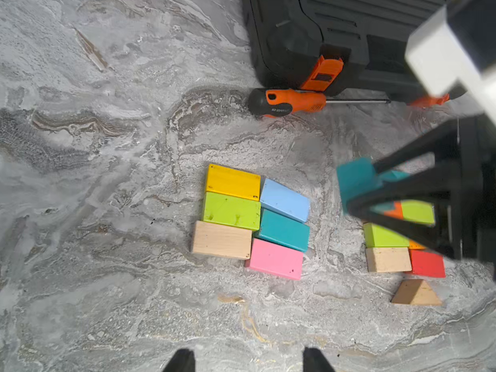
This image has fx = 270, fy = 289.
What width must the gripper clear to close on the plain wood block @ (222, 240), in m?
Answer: 0.030
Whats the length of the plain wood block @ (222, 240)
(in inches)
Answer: 2.3
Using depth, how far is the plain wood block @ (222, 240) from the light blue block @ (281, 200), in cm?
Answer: 8.1
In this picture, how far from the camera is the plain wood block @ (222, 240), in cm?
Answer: 26.9
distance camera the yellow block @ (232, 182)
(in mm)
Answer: 288
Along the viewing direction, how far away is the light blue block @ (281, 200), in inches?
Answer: 11.9
